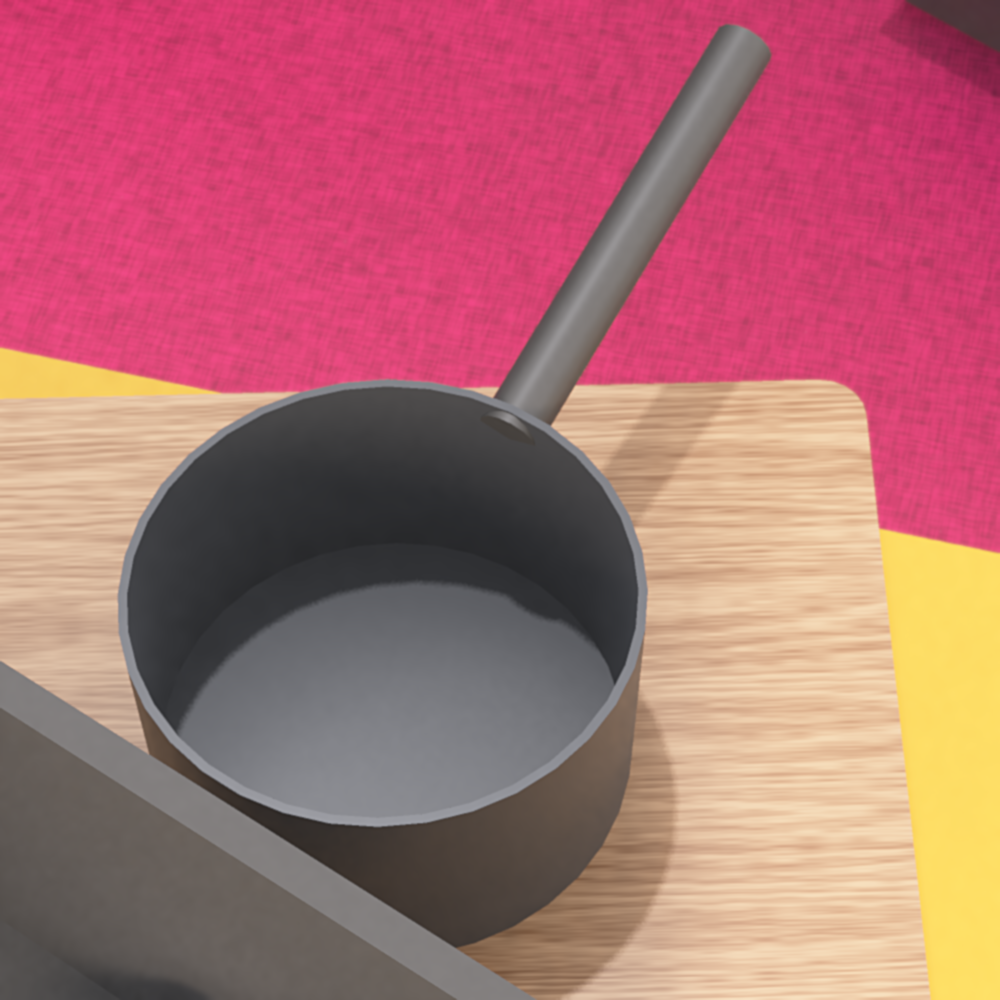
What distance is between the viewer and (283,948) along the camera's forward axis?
2.935 feet

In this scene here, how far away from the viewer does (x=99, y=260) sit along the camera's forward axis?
2.278m

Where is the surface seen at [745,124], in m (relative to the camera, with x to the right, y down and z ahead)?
(0.184, -0.281, 2.347)

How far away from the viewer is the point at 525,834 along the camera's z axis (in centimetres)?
99.0

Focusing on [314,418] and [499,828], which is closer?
[499,828]

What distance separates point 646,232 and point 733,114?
5.8cm

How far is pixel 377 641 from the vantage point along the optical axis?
1100mm

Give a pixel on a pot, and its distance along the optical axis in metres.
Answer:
(423, 596), 1.110 metres

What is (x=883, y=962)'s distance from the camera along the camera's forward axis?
1033mm

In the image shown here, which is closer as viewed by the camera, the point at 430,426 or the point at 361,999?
the point at 361,999

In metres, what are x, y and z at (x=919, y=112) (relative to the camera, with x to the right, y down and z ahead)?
(0.315, -0.291, 2.352)

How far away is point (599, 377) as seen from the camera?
2.214 meters

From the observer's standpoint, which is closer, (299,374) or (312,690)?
(312,690)

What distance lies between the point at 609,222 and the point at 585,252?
0.044 feet

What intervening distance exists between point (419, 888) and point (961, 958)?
185mm

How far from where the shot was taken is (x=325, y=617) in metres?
1.106

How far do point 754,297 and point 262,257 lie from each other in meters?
0.358

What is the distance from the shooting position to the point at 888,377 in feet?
7.259
